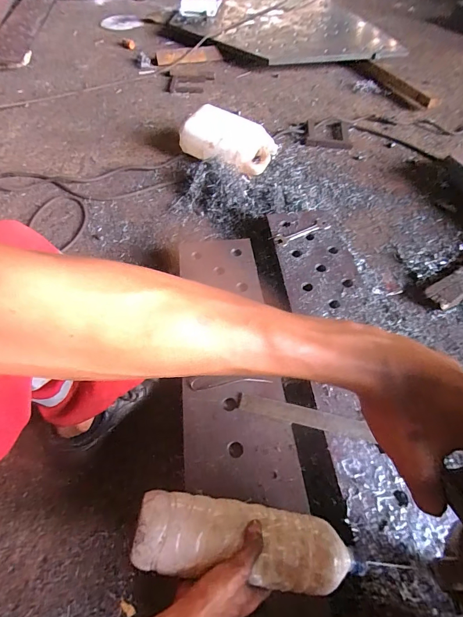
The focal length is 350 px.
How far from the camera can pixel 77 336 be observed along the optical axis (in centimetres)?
18.7

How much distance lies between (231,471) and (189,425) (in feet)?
0.347

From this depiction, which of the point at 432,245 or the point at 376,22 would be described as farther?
the point at 376,22

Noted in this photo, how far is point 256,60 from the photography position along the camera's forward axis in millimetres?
1576

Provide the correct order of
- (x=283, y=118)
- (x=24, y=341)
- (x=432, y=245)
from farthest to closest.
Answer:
(x=283, y=118)
(x=432, y=245)
(x=24, y=341)

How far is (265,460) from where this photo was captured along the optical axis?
0.621 meters

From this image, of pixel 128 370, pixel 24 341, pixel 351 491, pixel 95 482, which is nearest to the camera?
pixel 24 341

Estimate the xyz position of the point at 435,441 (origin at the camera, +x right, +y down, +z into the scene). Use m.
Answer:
(0.132, 0.085, 0.237)

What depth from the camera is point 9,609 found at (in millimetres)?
570

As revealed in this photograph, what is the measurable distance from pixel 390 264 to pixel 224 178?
1.793 ft

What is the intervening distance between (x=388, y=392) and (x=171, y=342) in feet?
0.494

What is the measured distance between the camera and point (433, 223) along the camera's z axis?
1077 millimetres

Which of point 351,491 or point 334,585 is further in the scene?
point 351,491

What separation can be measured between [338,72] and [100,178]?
124.7 centimetres

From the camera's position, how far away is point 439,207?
1112mm

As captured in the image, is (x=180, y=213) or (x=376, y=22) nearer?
(x=180, y=213)

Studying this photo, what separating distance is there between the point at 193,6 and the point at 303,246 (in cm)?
211.2

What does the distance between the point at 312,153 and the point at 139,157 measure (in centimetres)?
63.3

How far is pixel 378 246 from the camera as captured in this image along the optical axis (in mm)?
1027

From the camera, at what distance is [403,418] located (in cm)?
24.3

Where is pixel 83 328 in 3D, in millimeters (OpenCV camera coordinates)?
(-79, 10, 185)

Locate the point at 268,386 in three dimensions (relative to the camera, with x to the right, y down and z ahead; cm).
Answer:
(7.0, 14.8, 68.7)

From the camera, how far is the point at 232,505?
0.509 m
